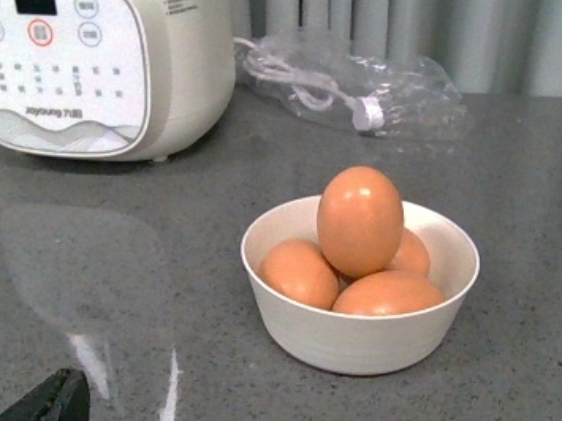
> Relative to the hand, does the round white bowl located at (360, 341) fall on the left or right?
Right, as far as I can tell.
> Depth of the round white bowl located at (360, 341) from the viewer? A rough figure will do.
About 28 centimeters.
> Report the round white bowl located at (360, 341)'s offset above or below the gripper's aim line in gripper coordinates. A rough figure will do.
It's 11 centimeters down in the gripper's frame.
